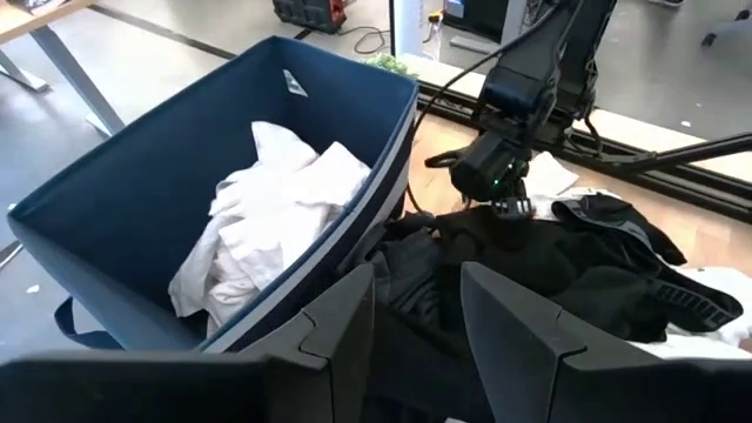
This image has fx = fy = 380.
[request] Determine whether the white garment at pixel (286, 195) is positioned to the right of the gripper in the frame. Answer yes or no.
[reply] no
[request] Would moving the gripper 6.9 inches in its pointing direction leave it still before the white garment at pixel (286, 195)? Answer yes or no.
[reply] yes
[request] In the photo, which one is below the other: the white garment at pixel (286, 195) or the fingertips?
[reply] the fingertips
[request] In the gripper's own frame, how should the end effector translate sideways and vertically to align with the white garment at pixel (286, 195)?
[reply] left by 5.0 inches; down by 3.4 inches
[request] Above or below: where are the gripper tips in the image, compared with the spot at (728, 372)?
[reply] above
